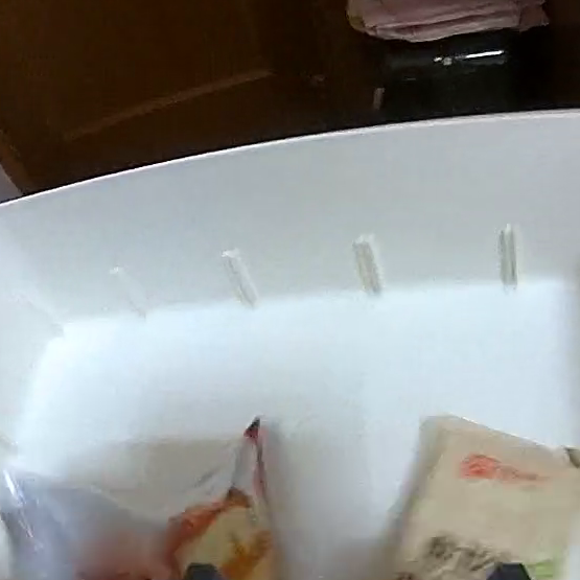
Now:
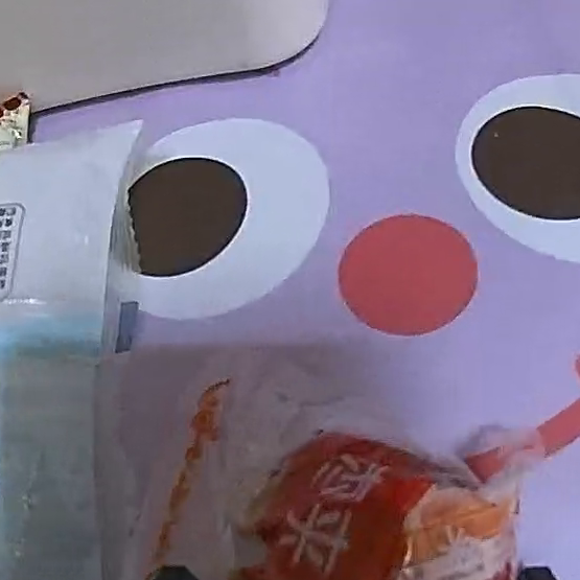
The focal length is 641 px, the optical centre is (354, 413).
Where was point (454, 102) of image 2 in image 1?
out of view
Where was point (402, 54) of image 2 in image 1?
out of view
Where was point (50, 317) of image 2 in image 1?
out of view
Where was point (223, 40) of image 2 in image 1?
out of view
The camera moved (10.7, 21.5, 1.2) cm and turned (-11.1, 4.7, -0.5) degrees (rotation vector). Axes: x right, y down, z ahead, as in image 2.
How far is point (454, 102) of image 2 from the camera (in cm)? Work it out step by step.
Same point in image 1: out of view, so can't triangulate
Depth by eye ≈ 16.5 cm
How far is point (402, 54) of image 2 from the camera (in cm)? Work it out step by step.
Same point in image 1: out of view, so can't triangulate
Depth by eye ≈ 17.4 cm
